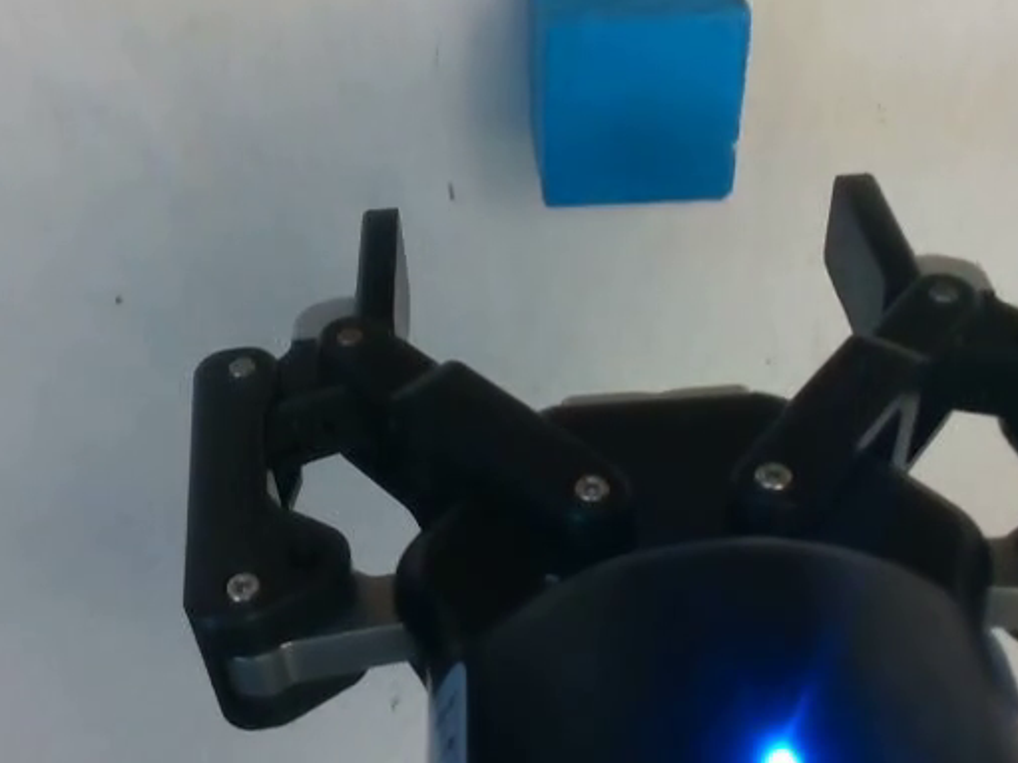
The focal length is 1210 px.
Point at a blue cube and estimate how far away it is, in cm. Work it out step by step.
Position in the image: (636, 72)
Edges: (531, 76), (746, 69)
Span in the image = √((746 − 531)² + (76 − 69)²) = 215 px
True span ≈ 5.0 cm
Distance from the camera = focal length × true span ÷ span in the image = 1210 × 5.0 ÷ 215 = 28.1 cm
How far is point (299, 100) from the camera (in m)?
0.346
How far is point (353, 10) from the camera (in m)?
0.330
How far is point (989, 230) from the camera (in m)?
0.375
